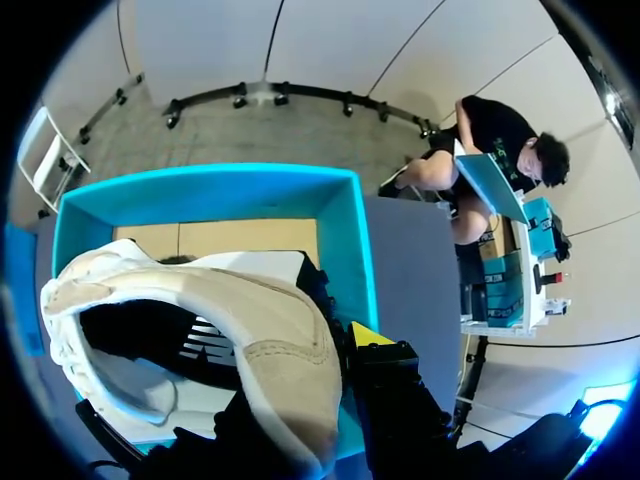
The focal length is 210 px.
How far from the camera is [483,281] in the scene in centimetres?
107.1

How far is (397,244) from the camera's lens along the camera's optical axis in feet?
1.224

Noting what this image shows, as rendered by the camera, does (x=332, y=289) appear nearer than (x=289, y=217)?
Yes

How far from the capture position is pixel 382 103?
1.485m

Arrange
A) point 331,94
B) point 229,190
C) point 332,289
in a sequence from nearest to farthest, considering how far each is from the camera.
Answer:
point 229,190 → point 332,289 → point 331,94

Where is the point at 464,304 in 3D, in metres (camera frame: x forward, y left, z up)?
(1.209, -0.897, -0.402)

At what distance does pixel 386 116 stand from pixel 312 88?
671 millimetres

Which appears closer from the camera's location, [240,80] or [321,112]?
[240,80]

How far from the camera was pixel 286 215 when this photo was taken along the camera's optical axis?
11.45 inches

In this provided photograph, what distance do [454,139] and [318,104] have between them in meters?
1.041

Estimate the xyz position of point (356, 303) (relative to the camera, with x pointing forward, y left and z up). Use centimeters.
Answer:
(20.0, -2.2, -5.6)

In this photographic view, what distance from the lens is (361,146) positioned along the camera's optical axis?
1.402 m

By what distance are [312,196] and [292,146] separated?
115.5cm

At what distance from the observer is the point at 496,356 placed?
120.8 cm

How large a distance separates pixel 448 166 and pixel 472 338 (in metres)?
1.547

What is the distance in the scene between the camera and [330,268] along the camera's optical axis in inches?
10.36

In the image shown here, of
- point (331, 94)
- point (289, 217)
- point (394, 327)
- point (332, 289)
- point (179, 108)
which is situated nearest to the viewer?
point (332, 289)

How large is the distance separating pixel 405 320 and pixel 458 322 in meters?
0.166

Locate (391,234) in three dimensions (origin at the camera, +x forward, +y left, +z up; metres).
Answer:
(0.373, -0.104, 0.021)

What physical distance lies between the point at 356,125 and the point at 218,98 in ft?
3.557

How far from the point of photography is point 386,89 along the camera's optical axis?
1316 millimetres

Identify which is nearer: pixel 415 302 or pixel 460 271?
pixel 415 302

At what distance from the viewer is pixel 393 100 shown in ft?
4.746
